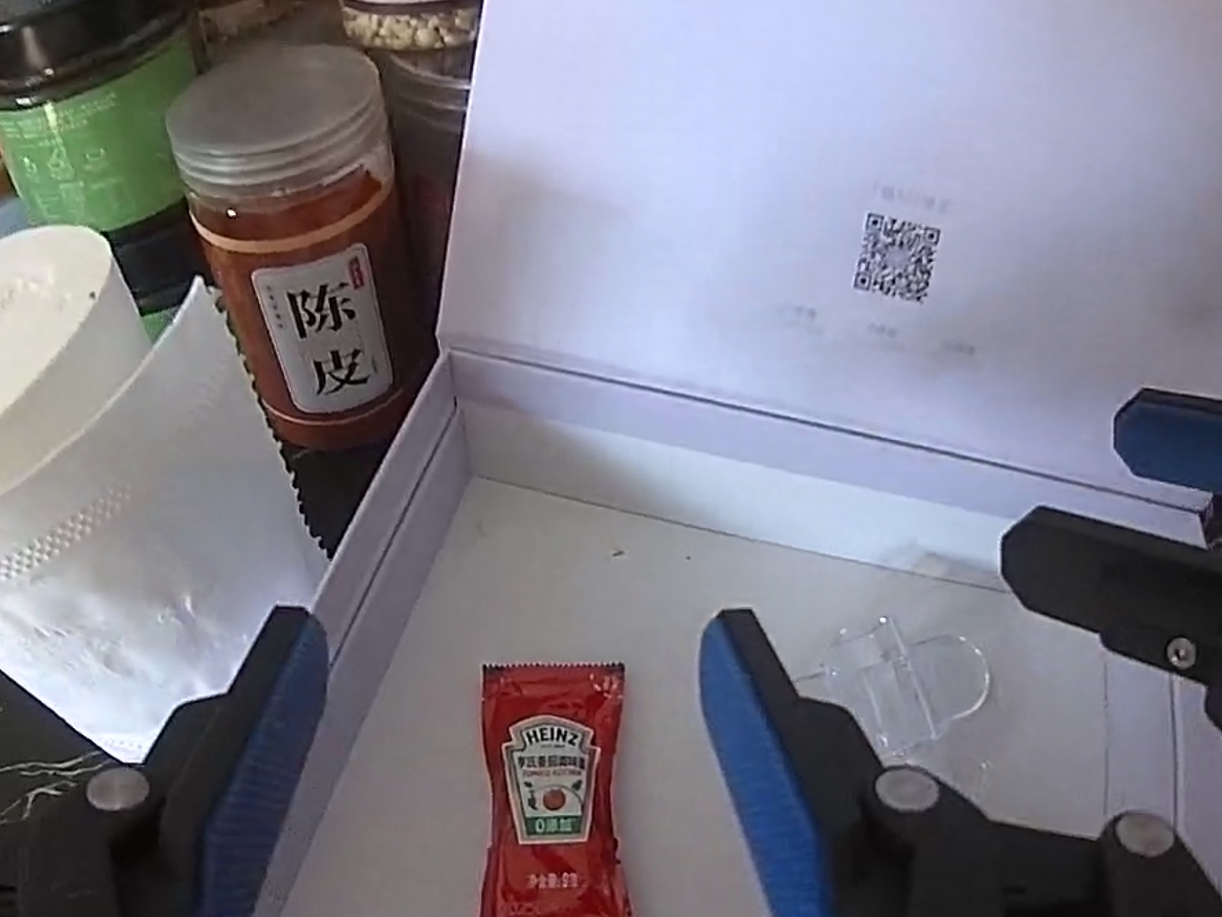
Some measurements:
**Question:** Suppose a coordinate system puts the orange-filled jar @ (306, 243) at a lower x than the red heinz ketchup packet @ (556, 811). Toward which image side, right or left, does x increase?
**Answer:** right

**Question:** If I exchange the positions of the green-labelled jar @ (86, 120) and the orange-filled jar @ (306, 243), which way does the green-labelled jar @ (86, 120) travel in this photo, left or right?
**Answer:** right

**Question:** Going left to right through the image, is the red heinz ketchup packet @ (556, 811) the first of the green-labelled jar @ (86, 120) and the red heinz ketchup packet @ (556, 811) you would count?
**Answer:** no

**Question:** Viewed in portrait after a clockwise quarter-turn, does the white box @ (392, 560) lie toward the top or bottom?
**Answer:** top

